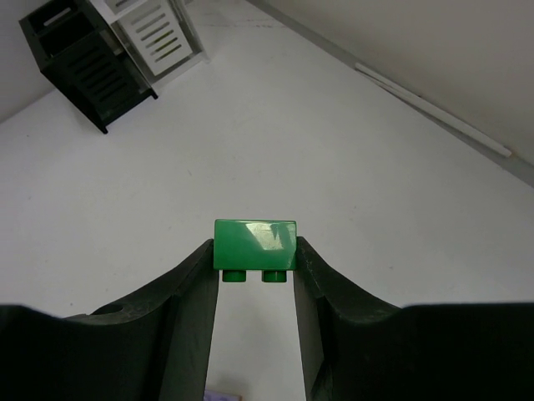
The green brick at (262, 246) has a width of 19 millimeters.
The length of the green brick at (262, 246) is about 31 millimeters.
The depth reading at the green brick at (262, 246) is 128 millimeters.
